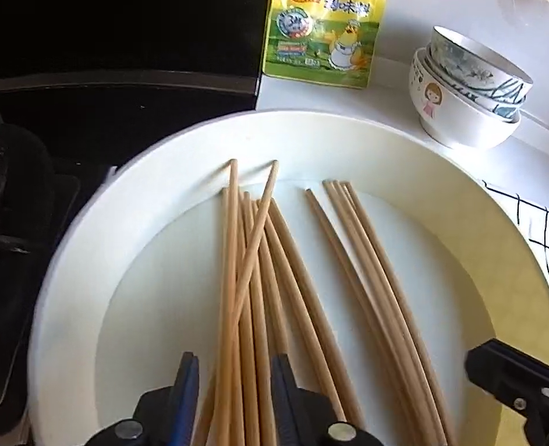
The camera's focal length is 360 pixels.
- For point (x=408, y=138) and the yellow seasoning pouch, whose distance to the camera is larger?
- the yellow seasoning pouch
- Looking at this photo, is point (x=150, y=403) or the large cream plate located at (x=521, y=257) farther from where the picture was taken?
- the large cream plate located at (x=521, y=257)
